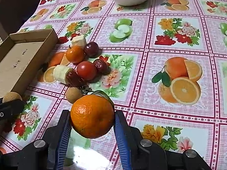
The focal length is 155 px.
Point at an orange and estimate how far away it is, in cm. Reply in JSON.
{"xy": [92, 116], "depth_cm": 10.6}
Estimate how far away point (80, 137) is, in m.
0.20
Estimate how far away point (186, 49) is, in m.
0.24
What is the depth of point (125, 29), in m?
0.33
